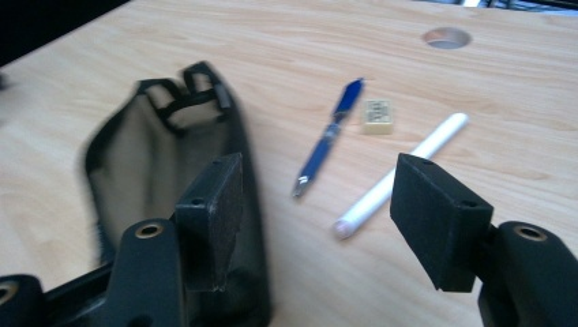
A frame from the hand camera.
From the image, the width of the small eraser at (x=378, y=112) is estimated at 2 centimetres.
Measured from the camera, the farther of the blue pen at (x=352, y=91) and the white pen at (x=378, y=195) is the blue pen.
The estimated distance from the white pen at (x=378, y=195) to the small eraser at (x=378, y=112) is 8 centimetres.
